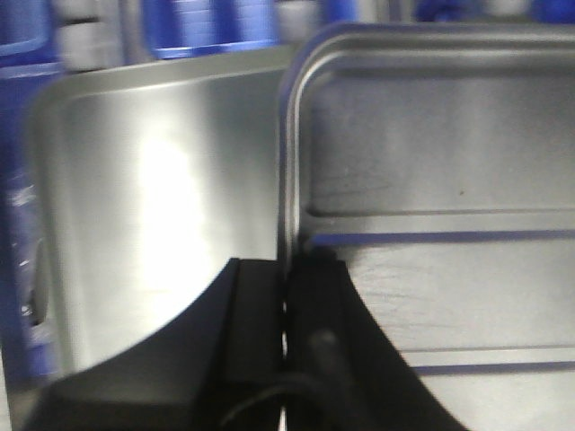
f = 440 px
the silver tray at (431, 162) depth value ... 12.7 centimetres
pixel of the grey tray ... (154, 198)
